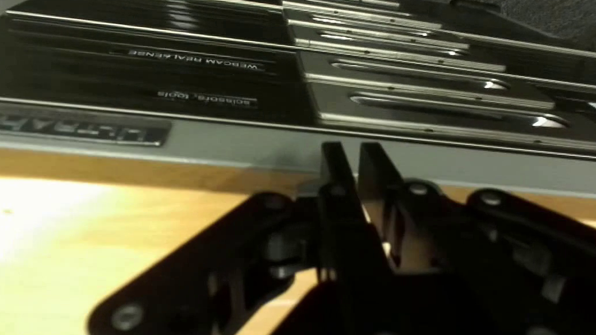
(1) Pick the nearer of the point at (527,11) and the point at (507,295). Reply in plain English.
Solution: In the comparison between the point at (527,11) and the point at (507,295), the closer to the camera is the point at (507,295).
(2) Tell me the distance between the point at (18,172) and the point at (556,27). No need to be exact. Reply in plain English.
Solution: Measured in 3D, the distance from the point at (18,172) to the point at (556,27) is 1240 millimeters.
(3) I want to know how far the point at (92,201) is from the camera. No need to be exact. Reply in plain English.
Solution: The depth at the point at (92,201) is 158 millimeters.
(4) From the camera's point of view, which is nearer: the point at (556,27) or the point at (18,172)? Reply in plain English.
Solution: Between the point at (556,27) and the point at (18,172), the one that comes first in depth is the point at (18,172).
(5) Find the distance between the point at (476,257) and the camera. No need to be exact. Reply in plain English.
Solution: The camera is separated from the point at (476,257) by 95 millimeters.
